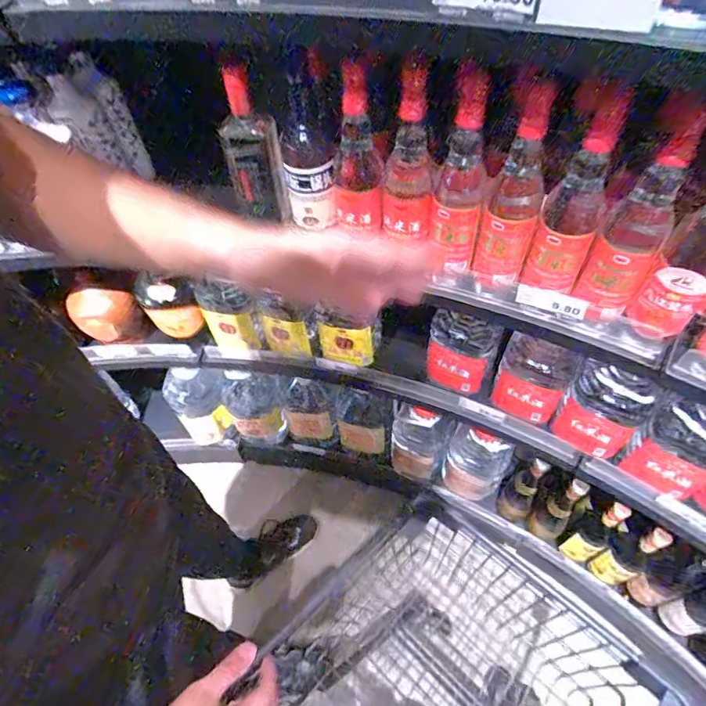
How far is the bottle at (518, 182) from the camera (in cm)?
57.5
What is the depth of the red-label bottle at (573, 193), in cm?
54.6
